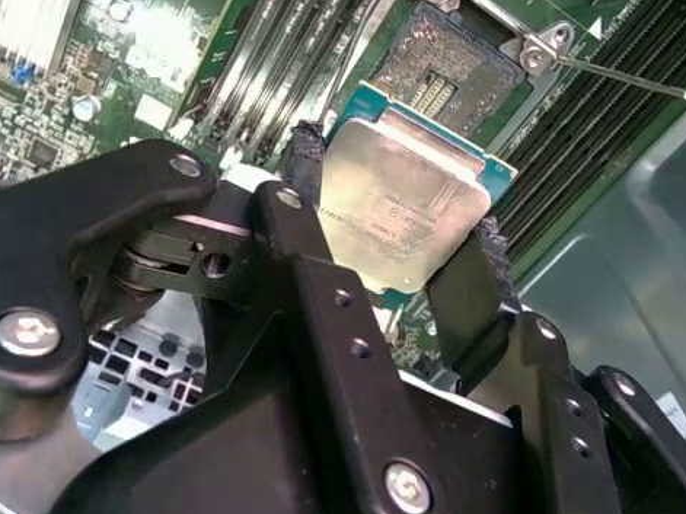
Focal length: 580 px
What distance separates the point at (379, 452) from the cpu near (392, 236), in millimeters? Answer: 89 millimeters
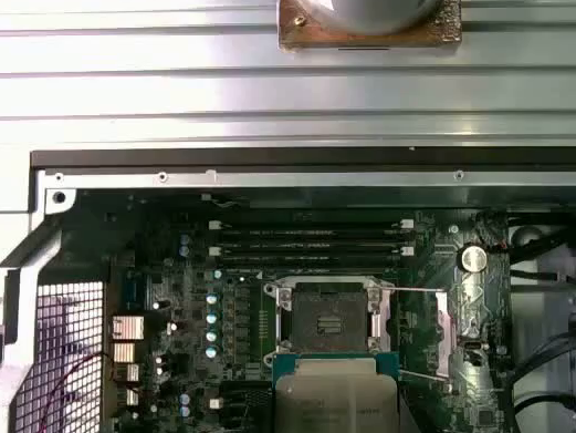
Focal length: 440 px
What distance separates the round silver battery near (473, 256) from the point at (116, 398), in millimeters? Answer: 292 millimeters
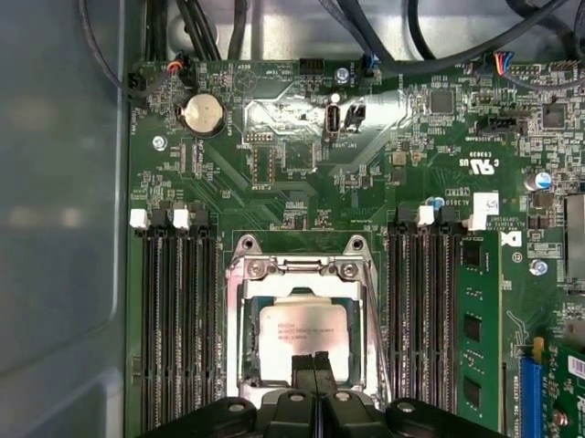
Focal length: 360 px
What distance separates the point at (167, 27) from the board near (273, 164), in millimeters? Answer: 104 millimeters
